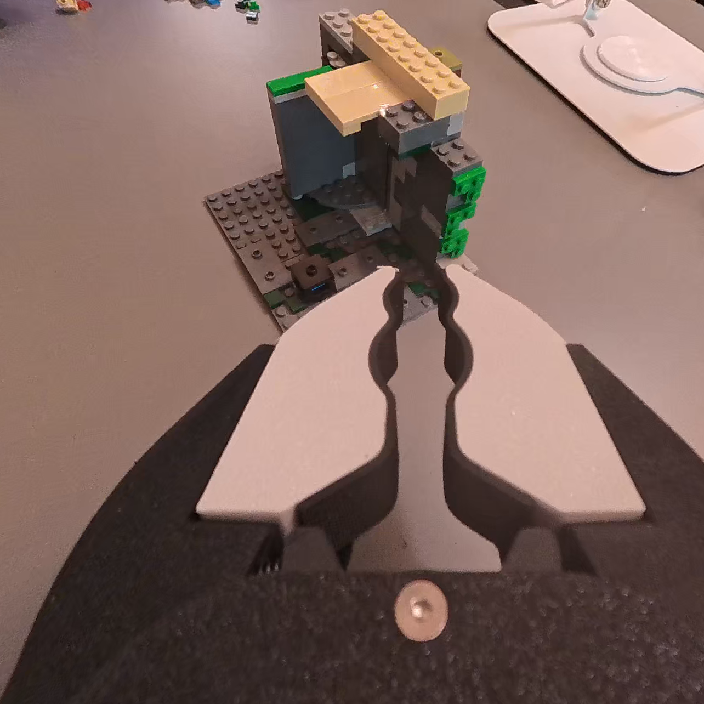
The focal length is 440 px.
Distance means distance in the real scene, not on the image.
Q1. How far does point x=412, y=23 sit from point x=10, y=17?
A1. 30.6cm

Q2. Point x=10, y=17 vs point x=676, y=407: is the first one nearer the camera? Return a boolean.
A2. False

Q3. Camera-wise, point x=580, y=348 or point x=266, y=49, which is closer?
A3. Point x=580, y=348

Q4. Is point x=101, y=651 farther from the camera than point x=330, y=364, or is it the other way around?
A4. Point x=330, y=364

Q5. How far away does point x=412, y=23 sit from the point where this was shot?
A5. 34.7cm

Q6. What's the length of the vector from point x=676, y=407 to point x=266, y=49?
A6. 36.8cm

